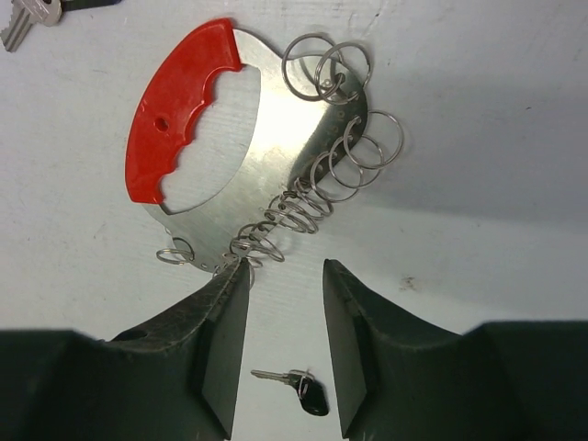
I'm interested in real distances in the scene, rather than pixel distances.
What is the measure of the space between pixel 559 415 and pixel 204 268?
0.220m

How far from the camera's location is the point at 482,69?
12.7 cm

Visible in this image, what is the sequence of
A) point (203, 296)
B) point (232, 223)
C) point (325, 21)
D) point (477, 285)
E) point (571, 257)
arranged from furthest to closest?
1. point (232, 223)
2. point (477, 285)
3. point (571, 257)
4. point (325, 21)
5. point (203, 296)

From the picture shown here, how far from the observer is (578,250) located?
0.505 ft

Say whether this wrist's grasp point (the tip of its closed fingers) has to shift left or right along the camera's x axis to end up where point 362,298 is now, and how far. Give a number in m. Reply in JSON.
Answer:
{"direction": "right", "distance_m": 0.022}

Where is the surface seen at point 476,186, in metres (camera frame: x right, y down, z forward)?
(0.078, -0.014, 0.152)

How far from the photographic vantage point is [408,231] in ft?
0.570

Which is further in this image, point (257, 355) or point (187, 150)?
point (257, 355)

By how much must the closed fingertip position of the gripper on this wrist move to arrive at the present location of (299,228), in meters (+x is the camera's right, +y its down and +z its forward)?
(0.007, -0.014, 0.043)

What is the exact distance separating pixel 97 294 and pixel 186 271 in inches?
4.14

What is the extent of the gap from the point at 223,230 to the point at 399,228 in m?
0.098

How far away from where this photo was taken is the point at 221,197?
19.6 cm

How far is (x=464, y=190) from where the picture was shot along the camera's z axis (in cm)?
15.4

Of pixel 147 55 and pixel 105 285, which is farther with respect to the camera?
pixel 105 285

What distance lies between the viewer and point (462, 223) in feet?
0.535

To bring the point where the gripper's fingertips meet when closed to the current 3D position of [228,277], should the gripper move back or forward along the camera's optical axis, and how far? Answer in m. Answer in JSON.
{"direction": "back", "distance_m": 0.033}

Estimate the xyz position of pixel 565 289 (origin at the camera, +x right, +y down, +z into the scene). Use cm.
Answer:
(12.7, 3.3, 16.6)

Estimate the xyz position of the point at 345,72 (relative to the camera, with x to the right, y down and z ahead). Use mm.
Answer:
(21, -57, 140)

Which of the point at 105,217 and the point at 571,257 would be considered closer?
the point at 571,257

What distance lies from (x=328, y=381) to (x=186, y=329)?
0.713 feet

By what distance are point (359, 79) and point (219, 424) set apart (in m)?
0.126

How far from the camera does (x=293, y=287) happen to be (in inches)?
8.61

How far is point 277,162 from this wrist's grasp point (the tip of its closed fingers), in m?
0.052

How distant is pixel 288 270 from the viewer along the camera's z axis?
0.212m

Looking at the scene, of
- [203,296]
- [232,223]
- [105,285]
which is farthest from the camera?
[105,285]

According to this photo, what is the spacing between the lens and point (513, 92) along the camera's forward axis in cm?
12.8

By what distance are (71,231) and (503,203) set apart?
0.877 ft
